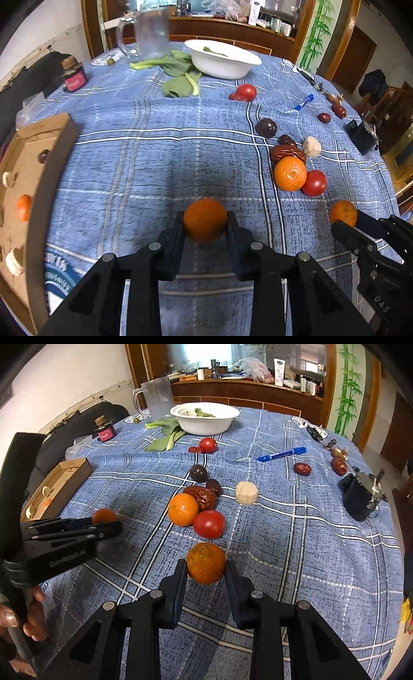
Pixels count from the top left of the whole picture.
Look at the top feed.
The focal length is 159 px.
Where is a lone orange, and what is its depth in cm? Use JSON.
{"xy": [205, 220], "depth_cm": 9.6}
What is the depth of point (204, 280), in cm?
10.8
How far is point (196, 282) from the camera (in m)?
0.106
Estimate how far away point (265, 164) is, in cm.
17.1
